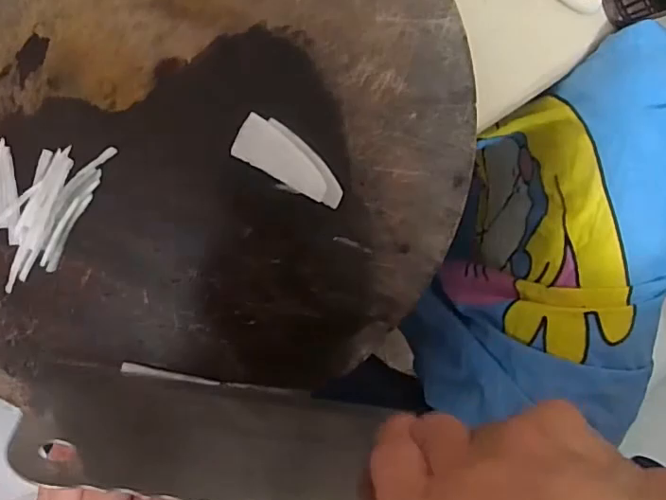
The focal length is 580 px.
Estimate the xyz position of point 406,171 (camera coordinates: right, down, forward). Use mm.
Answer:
(33, -34, 259)

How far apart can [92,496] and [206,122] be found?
6.42 inches

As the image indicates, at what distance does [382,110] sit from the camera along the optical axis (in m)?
0.26

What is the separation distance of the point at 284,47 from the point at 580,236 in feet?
0.66

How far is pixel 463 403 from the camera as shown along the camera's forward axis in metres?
0.40

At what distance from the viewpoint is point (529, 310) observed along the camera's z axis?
14.00 inches

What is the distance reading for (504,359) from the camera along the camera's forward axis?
1.211ft

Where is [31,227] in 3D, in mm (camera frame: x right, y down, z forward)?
(-129, -8, 227)

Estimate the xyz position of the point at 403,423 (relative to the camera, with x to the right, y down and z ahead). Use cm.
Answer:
(3.0, 6.5, 21.6)

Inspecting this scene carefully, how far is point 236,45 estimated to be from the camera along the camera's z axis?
24.2cm

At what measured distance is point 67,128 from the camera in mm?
230

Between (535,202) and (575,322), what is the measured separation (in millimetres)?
79

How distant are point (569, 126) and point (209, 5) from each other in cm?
21.1

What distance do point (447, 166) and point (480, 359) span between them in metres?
0.17

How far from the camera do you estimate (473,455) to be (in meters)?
0.18

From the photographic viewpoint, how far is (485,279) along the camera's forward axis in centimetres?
40.0

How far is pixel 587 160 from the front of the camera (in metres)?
0.31

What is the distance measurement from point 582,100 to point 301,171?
17.8 cm
